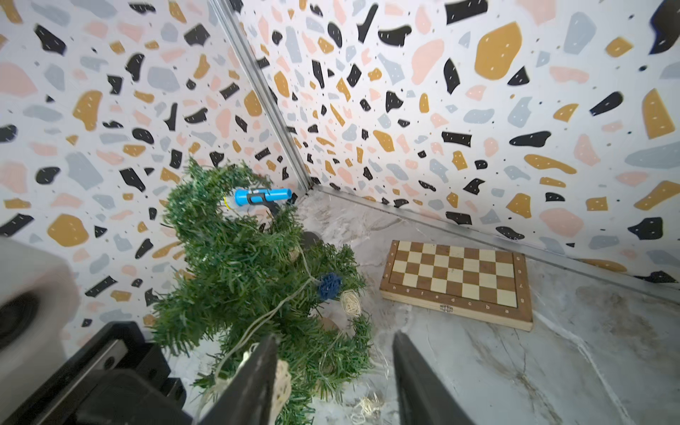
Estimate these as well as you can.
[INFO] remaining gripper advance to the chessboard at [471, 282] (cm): 26.5
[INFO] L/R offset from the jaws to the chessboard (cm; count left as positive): -24.0
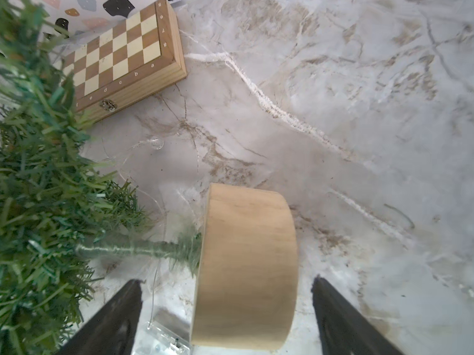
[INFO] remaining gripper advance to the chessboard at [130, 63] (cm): 25.4
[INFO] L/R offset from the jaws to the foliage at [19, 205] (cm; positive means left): 10.6
